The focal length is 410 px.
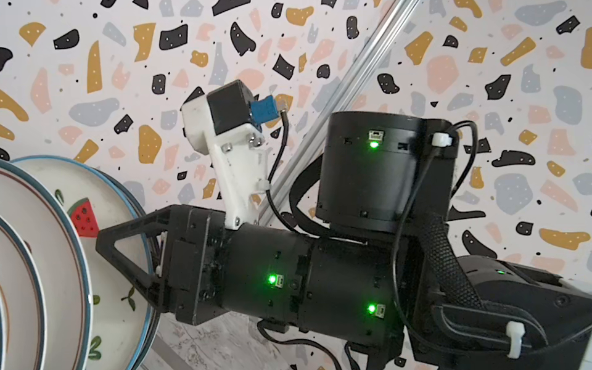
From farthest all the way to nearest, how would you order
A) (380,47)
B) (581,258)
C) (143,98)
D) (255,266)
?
(380,47), (581,258), (143,98), (255,266)

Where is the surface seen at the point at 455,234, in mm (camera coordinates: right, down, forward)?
(263, 84, 748)

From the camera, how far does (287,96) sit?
0.766 metres

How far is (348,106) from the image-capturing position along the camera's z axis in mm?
872

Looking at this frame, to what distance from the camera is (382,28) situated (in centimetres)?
83.8

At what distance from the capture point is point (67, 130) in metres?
0.502

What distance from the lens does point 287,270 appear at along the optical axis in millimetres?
247

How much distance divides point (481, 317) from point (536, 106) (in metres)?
0.623

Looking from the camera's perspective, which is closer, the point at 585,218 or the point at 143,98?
the point at 143,98

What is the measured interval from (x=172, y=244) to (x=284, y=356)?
2.055 ft

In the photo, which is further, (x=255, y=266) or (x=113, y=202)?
(x=113, y=202)

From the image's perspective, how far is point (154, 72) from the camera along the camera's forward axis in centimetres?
55.4

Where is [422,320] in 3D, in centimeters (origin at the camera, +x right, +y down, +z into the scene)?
(6.5, 6.7, 22.3)

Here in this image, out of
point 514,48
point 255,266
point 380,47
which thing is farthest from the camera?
point 380,47

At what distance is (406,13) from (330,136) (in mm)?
674

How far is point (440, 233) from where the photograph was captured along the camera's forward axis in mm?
230

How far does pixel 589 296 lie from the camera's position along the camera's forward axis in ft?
0.746

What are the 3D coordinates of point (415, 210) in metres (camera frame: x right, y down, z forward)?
(0.063, 0.015, 0.236)

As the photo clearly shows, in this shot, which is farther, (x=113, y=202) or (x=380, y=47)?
(x=380, y=47)

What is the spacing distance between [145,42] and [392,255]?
43.0 cm

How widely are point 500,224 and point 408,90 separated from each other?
0.273 meters

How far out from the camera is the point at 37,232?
0.798 feet
